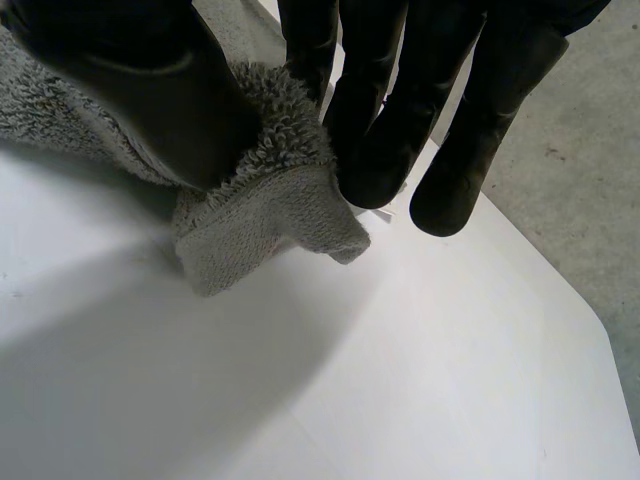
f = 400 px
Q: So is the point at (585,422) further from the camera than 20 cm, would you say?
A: yep
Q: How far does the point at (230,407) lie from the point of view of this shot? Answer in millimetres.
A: roughly 144 mm
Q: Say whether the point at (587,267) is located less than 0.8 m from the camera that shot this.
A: yep
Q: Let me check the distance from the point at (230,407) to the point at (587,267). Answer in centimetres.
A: roughly 61 cm
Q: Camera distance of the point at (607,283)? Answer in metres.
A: roughly 0.57 m
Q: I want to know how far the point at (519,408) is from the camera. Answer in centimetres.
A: roughly 27 cm
